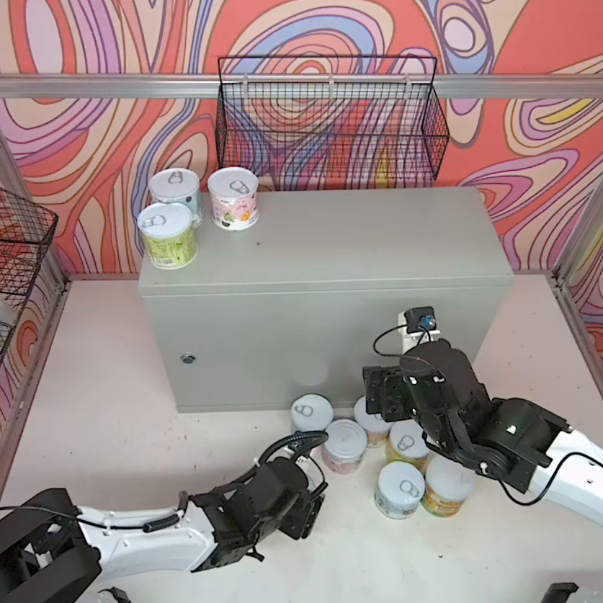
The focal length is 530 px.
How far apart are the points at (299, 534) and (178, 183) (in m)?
0.55
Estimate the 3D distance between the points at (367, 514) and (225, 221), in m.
0.53
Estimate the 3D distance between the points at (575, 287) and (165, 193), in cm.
99.9
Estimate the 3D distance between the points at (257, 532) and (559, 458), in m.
0.38
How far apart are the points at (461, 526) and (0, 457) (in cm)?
84.1
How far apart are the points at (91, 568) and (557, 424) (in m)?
0.45
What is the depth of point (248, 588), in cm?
80.2
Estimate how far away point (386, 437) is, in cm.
91.8
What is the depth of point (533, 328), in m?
1.16
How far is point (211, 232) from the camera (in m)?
0.83
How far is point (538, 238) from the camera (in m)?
1.22
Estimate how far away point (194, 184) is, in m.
0.79
